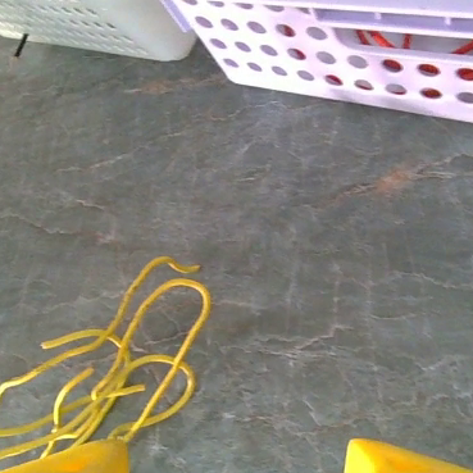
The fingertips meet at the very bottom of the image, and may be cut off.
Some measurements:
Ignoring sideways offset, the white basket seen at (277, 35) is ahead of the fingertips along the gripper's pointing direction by 17.0 centimeters.
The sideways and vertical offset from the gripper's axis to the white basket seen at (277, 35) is 1.7 centimeters to the right and 7.1 centimeters up.
